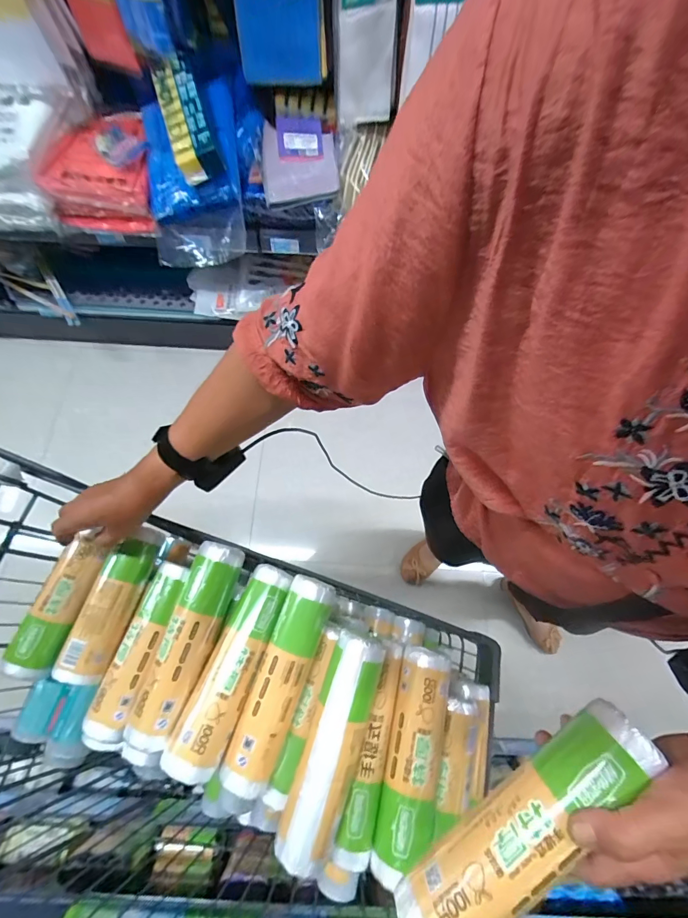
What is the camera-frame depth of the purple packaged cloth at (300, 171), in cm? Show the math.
Edge pixels: (267, 122), (267, 205)
Actual size across the view ≈ 21.3 cm
Size in pixels = 205 − 122 = 83 px
Focal length ≈ 380 px
Depth = focal length × actual size ÷ size in pixels = 380 × 21.3 ÷ 83 = 97.5 cm
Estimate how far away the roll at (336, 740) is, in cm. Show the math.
Edge pixels: (369, 634), (292, 877)
Actual size across the view ≈ 27.7 cm
Size in pixels = √((369 − 292)² + (877 − 634)²) = 255 px
Depth = focal length × actual size ÷ size in pixels = 380 × 27.7 ÷ 255 = 41.3 cm
